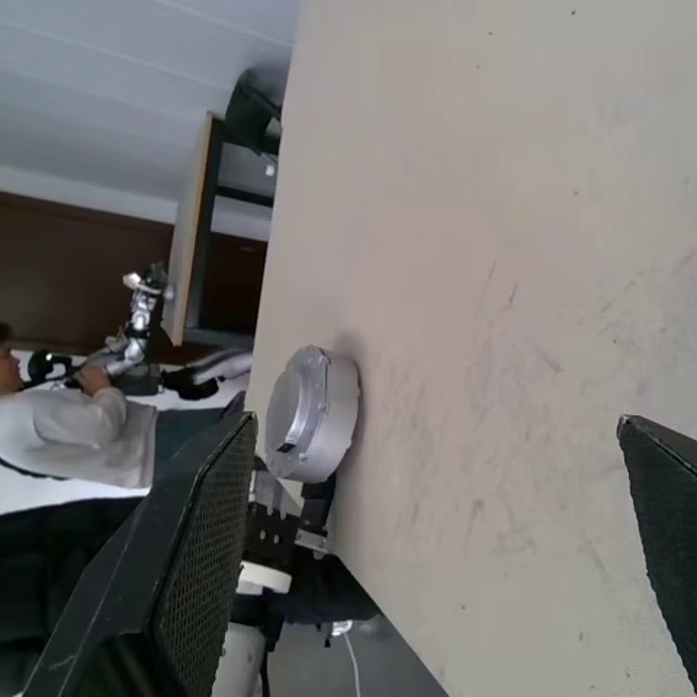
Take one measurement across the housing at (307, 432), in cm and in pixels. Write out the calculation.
Real size ≈ 8.8 cm
Edge pixels: (294, 482), (329, 351)
Size in pixels = √((329 − 294)² + (482 − 351)²) = 136 px
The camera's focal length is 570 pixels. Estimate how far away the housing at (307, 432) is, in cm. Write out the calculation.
Distance from the camera = focal length × real size ÷ size in pixels = 570 × 8.8 ÷ 136 = 36.9 cm
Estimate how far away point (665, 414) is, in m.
0.16
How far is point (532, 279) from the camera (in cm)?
21.5
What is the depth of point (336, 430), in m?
0.36
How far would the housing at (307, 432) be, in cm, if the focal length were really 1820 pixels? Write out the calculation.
Distance from the camera = focal length × real size ÷ size in pixels = 1820 × 8.8 ÷ 136 = 117.8 cm
